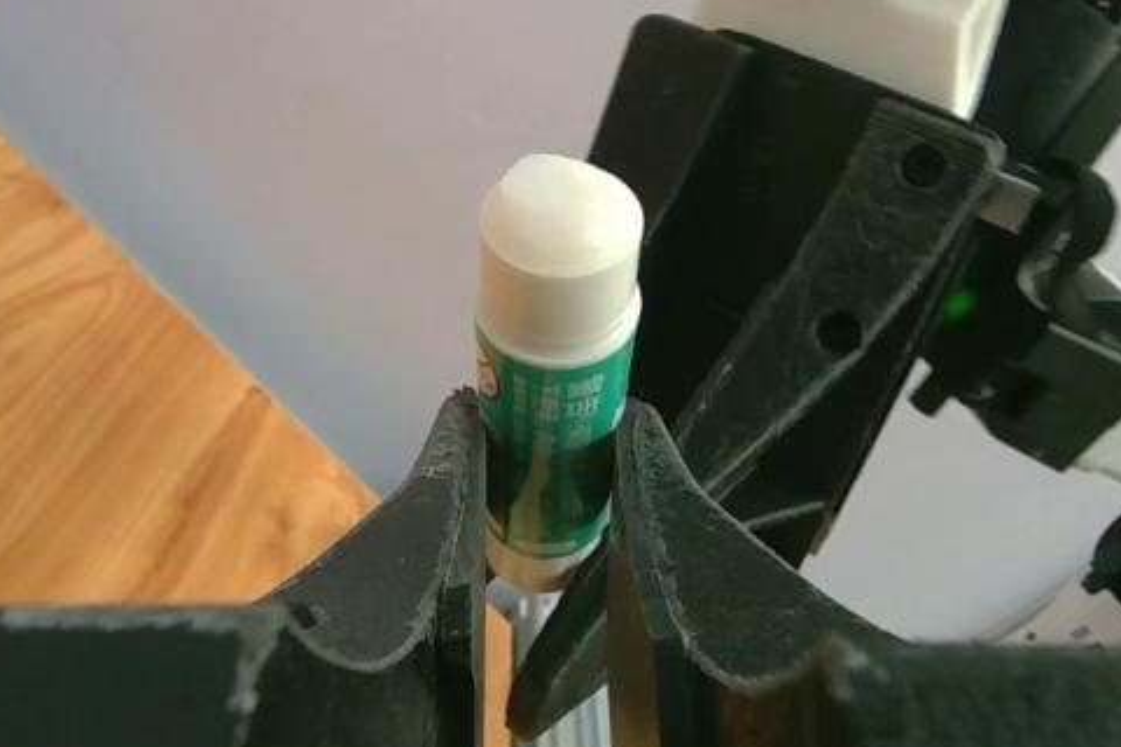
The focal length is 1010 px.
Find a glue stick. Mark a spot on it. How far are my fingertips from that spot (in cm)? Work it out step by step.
Where the fingertips would meet: at (559, 424), depth: about 14.9 cm
Glue stick: at (561, 208), depth: about 10.6 cm
Ahead = object depth - fingertip depth = 10.6 - 14.9 = -4.3 cm
Right of the fingertips: about 0.1 cm
Down from the fingertips: about -2.8 cm
Total distance = sqrt(ahead^2 + right^2 + down^2) = sqrt((-4.3)^2 + 0.1^2 + (-2.8)^2) = 5.1 cm
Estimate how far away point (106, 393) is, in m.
0.530
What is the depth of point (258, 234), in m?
0.716
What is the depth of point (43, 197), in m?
0.600
